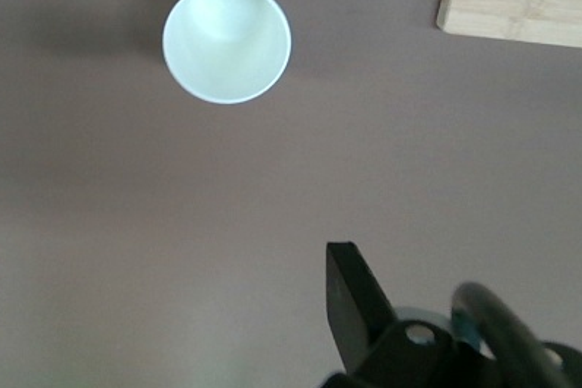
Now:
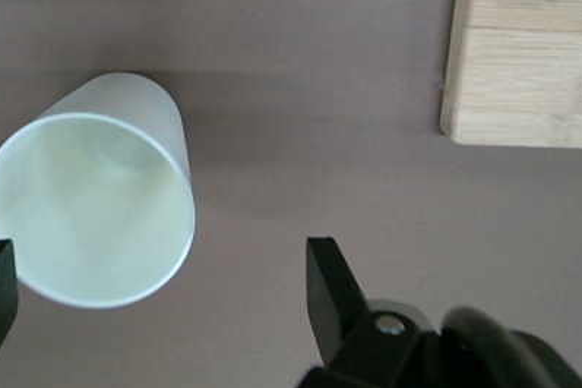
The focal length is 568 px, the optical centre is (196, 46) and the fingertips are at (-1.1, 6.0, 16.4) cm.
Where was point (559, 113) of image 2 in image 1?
[514, 17]
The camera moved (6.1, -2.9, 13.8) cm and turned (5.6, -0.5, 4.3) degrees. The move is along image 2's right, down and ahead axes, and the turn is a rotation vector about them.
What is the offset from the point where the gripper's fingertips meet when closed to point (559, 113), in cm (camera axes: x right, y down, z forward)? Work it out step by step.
In image 1: (514, 17)
Lens distortion: small
With the camera's turn undone = (514, 17) rotated by (-5.6, 0.5, -4.3) degrees = (519, 48)
Parallax in y = 48 - 113 = -65 px
Pixels from centre = 48 - 46 = 2 px
Depth = (focal length * move down - pixels from centre * move ahead) / parallax = (568 * (-2.9) - 2 * 13.8) / (-65) = (-1647.2 - 27.6) / (-65) = -1674.8 / (-65) = 25.8 cm
Right of the camera: about 16.7 cm
Down from the camera: about 3.1 cm
From the fingertips = (right, down, depth) - fingertips = (16.7, 3.1, 25.8) - (-1.1, 6.0, 16.4) = (17.8, -2.9, 9.4) cm
Between the fingers? no
